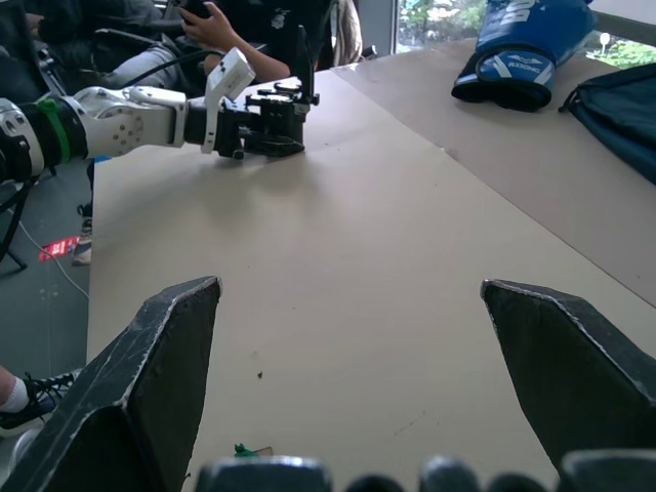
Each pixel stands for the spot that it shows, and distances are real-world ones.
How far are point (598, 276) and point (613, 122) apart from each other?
0.23m

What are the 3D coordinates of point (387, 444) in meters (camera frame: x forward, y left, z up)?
(0.235, -0.033, -0.116)

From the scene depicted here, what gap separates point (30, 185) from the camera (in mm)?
385

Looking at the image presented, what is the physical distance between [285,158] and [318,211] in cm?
11.9

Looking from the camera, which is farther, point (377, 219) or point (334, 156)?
point (334, 156)

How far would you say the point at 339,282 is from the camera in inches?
13.10

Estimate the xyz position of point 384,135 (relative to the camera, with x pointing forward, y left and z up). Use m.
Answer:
(0.516, -0.069, 0.138)

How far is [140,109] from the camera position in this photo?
1.339 ft

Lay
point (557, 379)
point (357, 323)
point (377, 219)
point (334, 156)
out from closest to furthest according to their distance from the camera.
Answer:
1. point (557, 379)
2. point (357, 323)
3. point (377, 219)
4. point (334, 156)

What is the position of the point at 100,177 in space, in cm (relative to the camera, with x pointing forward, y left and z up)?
(48.4, 27.8, 8.1)

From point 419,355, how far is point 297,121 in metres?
0.31

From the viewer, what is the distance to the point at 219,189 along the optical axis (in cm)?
45.4

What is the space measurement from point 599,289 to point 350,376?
0.674 feet

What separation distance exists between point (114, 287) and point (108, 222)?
0.339 feet

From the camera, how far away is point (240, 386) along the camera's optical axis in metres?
0.27

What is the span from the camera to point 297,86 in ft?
1.55

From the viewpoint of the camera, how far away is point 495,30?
60.3 cm

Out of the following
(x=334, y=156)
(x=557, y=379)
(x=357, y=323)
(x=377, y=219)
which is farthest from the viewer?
(x=334, y=156)

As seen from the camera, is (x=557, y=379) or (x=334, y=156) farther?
(x=334, y=156)

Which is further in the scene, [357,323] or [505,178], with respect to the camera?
[505,178]

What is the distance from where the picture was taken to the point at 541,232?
1.190 ft

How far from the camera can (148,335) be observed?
0.07m

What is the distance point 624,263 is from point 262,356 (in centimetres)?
29.7
